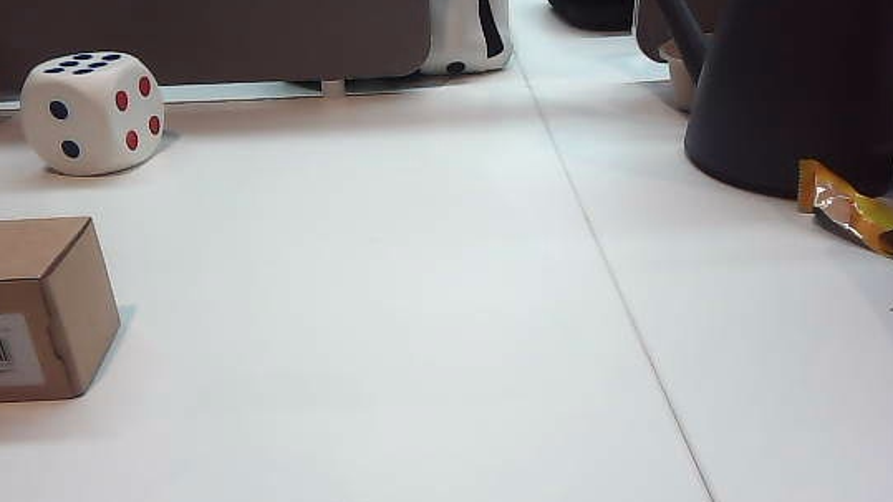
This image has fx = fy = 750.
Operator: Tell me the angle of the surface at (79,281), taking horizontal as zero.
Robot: 89°
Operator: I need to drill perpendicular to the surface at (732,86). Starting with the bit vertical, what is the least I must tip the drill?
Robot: 82°
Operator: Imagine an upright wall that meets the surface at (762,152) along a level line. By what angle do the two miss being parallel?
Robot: 7°
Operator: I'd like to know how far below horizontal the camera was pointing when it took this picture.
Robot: 29°
